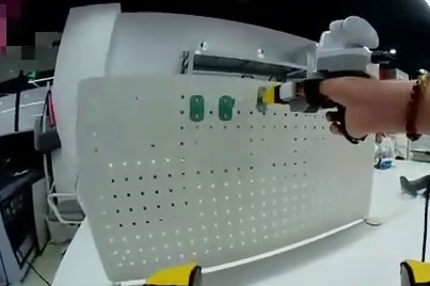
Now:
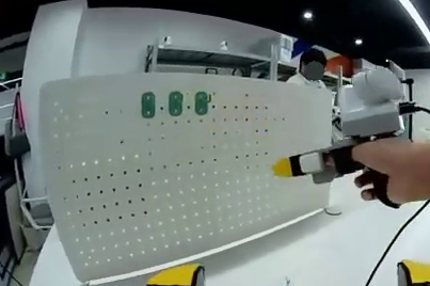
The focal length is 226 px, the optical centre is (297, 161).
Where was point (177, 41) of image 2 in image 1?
[213, 47]
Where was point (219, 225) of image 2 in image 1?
[263, 232]
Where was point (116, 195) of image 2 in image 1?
[158, 197]
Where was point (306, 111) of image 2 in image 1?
hidden
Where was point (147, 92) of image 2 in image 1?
[196, 95]
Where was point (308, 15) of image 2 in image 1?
hidden
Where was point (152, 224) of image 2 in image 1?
[193, 228]
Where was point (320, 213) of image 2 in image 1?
[360, 224]
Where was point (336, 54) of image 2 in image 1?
hidden
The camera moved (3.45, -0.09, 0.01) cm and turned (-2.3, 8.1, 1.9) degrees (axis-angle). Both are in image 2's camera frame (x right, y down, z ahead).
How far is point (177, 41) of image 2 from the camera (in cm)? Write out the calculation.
In image 1: (213, 47)
Lens distortion: too large to triangulate
Depth ≈ 230.6 cm
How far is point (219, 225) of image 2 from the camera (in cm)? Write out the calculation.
In image 1: (263, 232)
Lens distortion: too large to triangulate
Depth ≈ 44.9 cm
